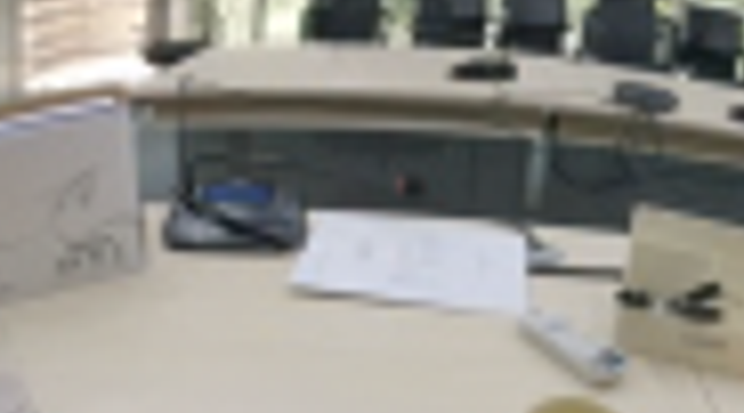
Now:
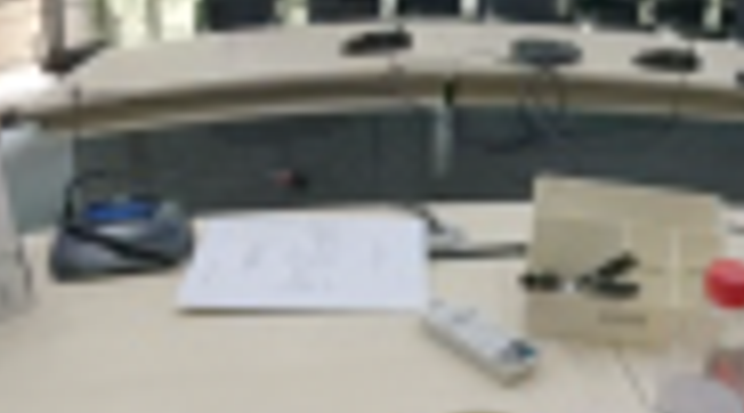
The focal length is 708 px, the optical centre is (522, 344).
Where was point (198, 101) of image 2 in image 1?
[305, 106]
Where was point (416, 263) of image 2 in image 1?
[517, 273]
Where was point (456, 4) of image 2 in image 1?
[557, 43]
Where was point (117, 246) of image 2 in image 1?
[230, 225]
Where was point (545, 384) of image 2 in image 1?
[630, 393]
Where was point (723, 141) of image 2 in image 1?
out of view
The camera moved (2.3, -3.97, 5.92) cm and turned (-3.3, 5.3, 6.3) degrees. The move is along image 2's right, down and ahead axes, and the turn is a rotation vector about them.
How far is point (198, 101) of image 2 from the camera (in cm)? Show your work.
In image 1: (305, 106)
Lens distortion: too large to triangulate
Depth ≈ 177.6 cm
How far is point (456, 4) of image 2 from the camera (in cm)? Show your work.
In image 1: (557, 43)
Lens distortion: too large to triangulate
Depth ≈ 471.0 cm
